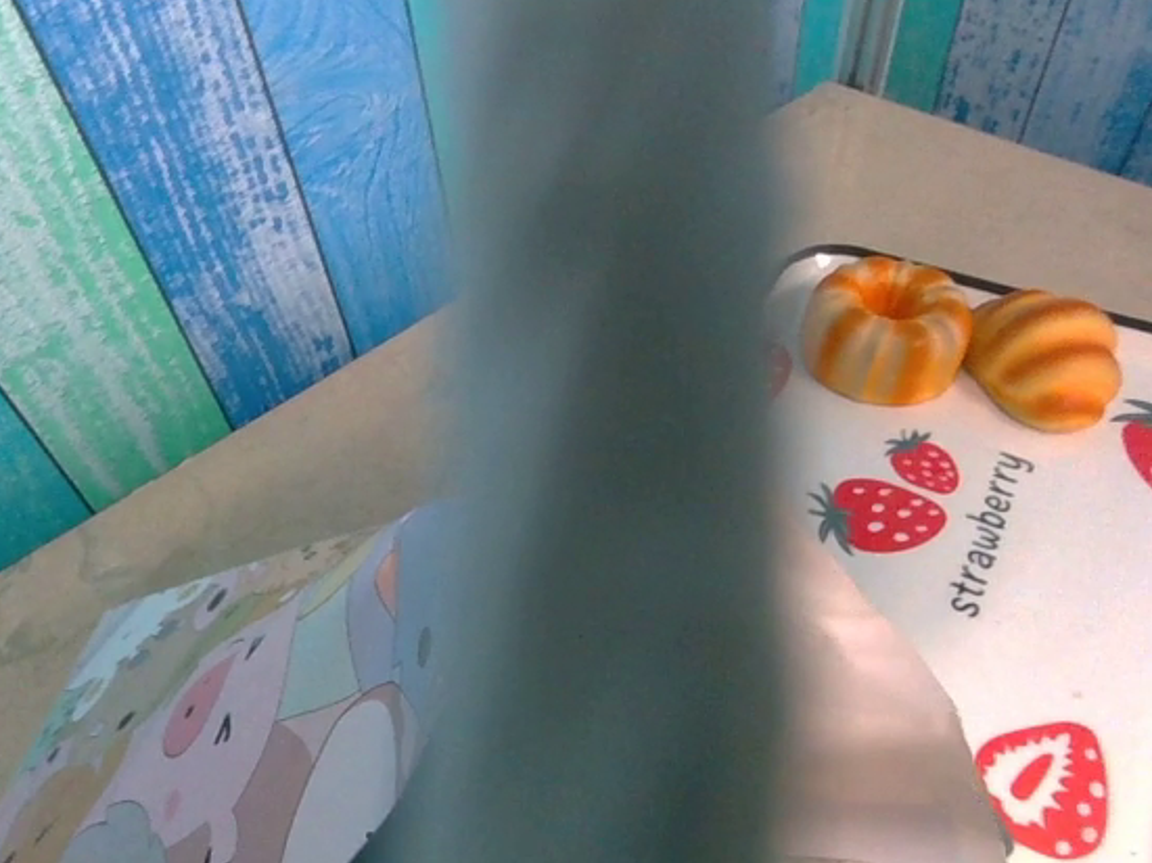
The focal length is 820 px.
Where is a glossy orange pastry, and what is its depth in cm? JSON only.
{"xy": [887, 324], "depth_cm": 43.8}
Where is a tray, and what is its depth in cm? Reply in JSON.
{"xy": [1031, 592], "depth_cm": 37.4}
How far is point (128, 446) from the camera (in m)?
0.483
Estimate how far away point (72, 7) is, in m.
0.357
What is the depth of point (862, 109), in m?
0.696
